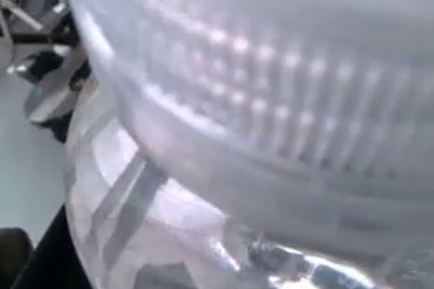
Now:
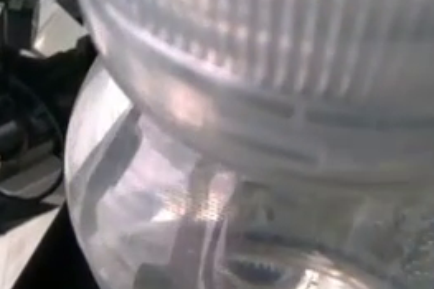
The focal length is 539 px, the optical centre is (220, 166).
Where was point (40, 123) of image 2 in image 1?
out of view
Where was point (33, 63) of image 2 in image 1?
out of view
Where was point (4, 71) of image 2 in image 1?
out of view
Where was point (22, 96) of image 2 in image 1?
out of view
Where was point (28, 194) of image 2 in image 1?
out of view
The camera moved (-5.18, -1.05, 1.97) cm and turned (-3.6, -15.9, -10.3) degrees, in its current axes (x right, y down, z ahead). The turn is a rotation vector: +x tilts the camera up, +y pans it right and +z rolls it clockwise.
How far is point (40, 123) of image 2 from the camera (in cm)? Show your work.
Same point in image 1: out of view, so can't triangulate
Depth: about 54.2 cm
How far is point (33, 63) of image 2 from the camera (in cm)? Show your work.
Same point in image 1: out of view, so can't triangulate
Depth: about 52.9 cm
